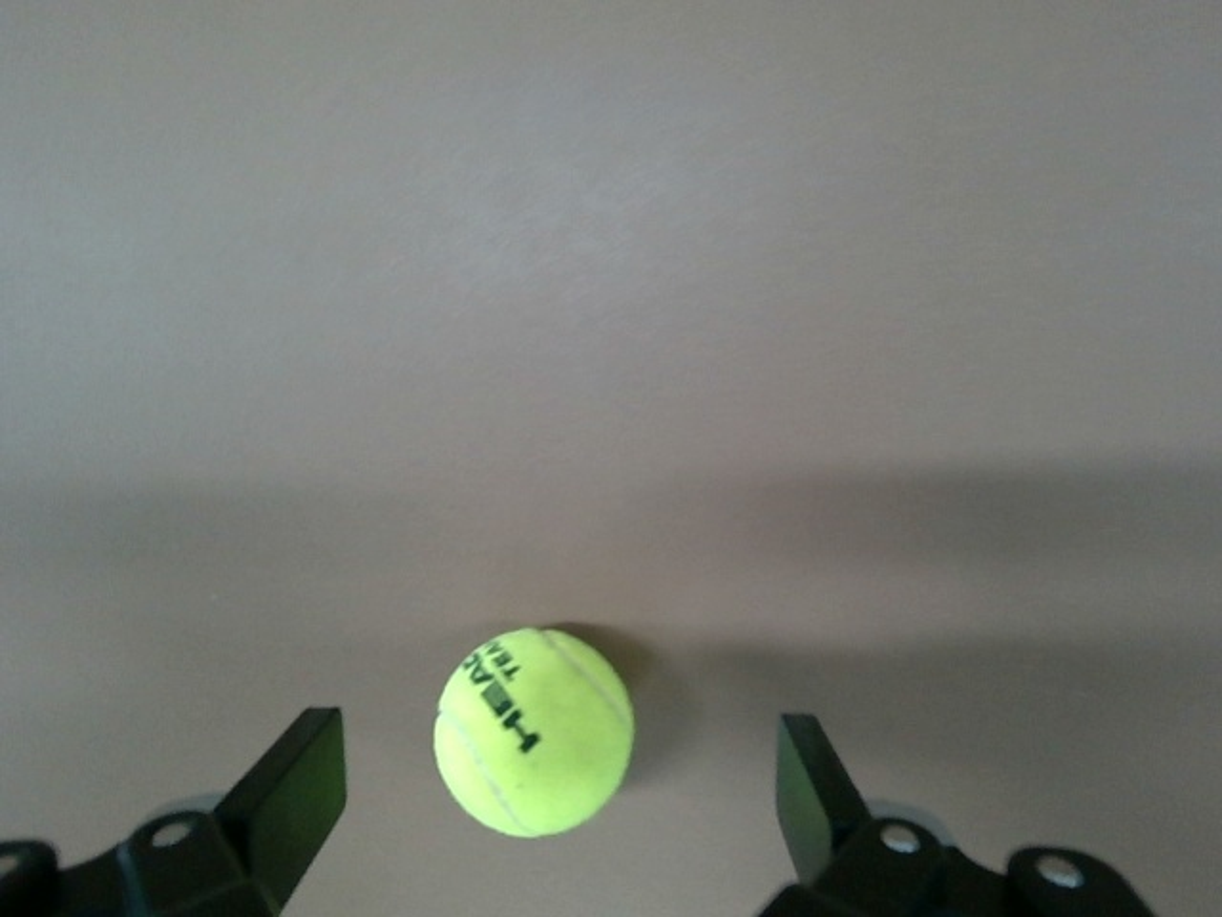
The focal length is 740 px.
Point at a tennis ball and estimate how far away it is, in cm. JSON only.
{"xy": [531, 734], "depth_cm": 23.9}
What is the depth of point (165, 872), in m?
0.098
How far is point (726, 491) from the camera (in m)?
0.265
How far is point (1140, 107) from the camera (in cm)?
22.1
